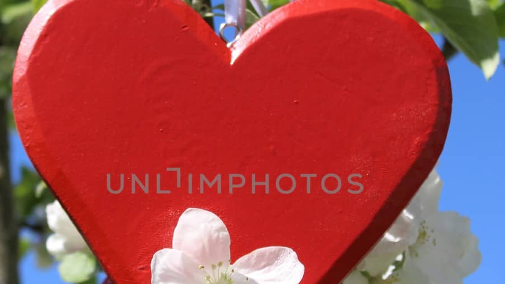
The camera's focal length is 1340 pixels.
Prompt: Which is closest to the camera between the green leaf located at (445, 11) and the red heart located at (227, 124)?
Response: Pretty sure it's the red heart.

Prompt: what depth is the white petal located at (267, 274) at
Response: Close to 33 cm.

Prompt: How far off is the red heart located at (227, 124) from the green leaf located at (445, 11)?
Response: I'd say 10 cm.

